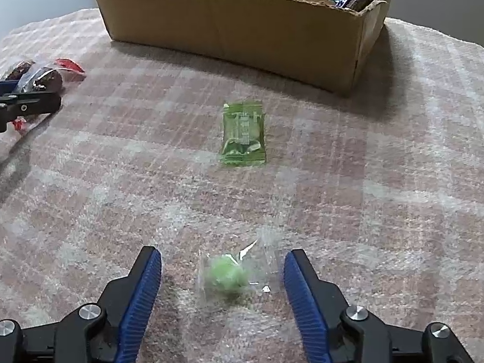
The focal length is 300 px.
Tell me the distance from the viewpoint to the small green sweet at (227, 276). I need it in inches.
approx. 5.0 in
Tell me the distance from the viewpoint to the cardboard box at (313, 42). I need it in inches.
approx. 6.5 in
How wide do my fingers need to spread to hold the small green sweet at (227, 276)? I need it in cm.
approx. 1.6 cm
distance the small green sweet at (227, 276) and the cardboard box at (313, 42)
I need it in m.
approx. 0.144 m
